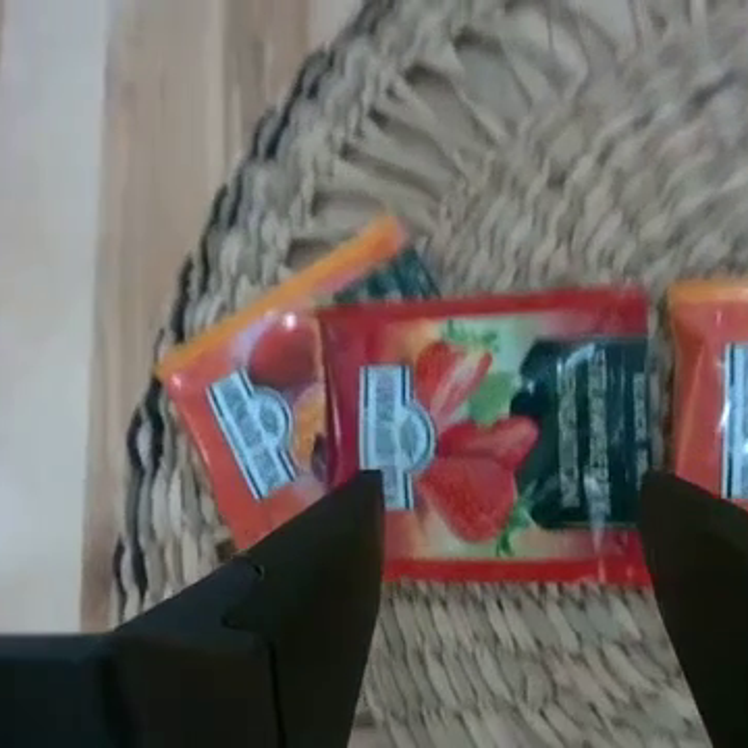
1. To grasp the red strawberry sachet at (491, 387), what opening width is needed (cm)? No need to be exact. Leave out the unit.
7
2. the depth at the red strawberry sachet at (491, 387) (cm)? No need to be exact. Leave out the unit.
15
